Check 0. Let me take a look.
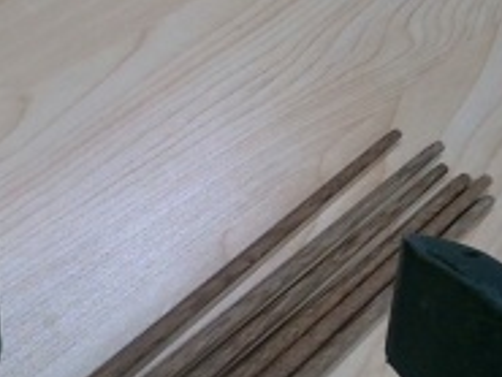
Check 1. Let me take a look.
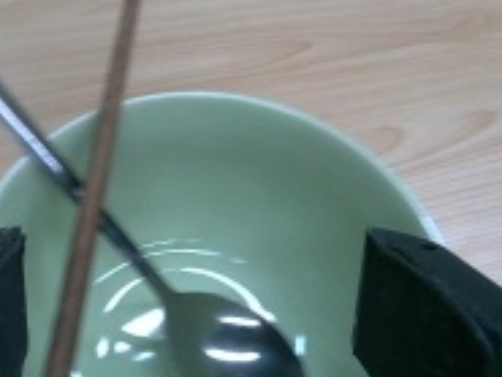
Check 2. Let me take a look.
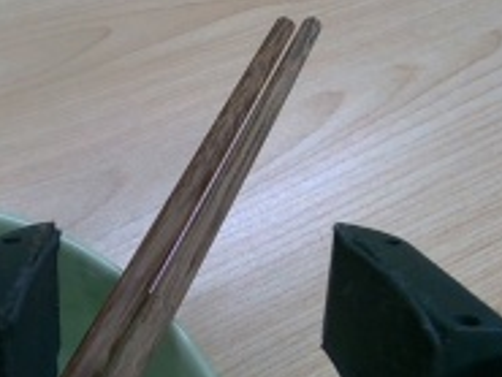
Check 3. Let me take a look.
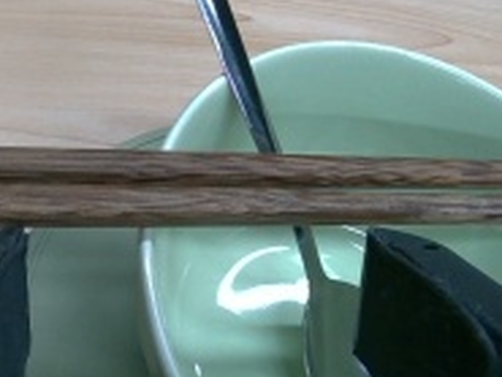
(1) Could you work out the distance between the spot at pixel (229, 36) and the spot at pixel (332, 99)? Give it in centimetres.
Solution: ~4.1 centimeters
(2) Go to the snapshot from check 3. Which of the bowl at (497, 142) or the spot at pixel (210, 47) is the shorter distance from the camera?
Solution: The bowl at (497, 142) is in front.
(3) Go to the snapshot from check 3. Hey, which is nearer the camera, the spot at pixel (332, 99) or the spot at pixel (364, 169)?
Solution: That's the spot at pixel (364, 169).
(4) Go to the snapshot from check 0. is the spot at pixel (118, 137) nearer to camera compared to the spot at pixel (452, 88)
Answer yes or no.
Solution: Yes.
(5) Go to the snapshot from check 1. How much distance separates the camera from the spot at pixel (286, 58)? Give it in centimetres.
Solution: That's 30.3 centimeters.
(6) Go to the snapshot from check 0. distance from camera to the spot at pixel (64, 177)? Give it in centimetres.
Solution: Estimated at 20.7 centimeters.
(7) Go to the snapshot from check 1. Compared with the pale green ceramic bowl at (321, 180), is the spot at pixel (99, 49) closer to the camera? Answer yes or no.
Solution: No.
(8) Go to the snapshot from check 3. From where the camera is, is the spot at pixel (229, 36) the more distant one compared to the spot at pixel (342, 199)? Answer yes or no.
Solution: Yes.
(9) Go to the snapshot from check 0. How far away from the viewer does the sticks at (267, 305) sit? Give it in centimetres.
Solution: About 19.3 centimeters from the camera.
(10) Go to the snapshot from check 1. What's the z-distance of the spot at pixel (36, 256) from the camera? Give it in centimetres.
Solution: Roughly 16.3 centimeters from the viewpoint.
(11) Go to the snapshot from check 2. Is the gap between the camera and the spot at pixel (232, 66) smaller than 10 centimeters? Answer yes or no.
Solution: No.
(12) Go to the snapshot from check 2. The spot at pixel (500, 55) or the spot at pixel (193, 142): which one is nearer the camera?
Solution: Closer: the spot at pixel (193, 142)
